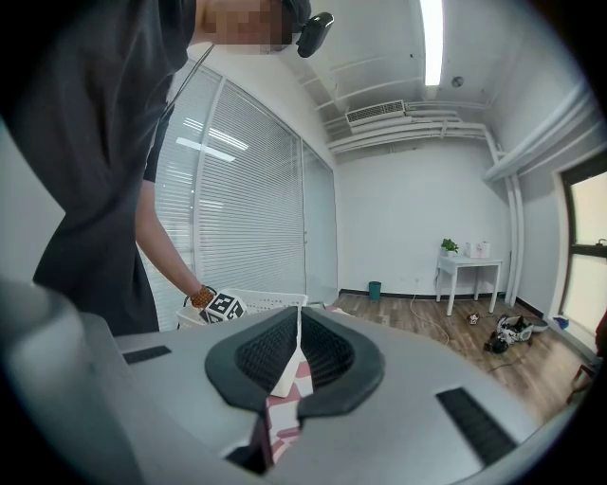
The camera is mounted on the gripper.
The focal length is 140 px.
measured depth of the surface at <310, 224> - 1.76 m.
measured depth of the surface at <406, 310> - 1.77 m.
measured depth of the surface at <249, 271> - 1.00 m.
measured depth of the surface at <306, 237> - 1.68 m.
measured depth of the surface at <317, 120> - 2.07 m.
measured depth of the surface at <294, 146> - 1.52 m.
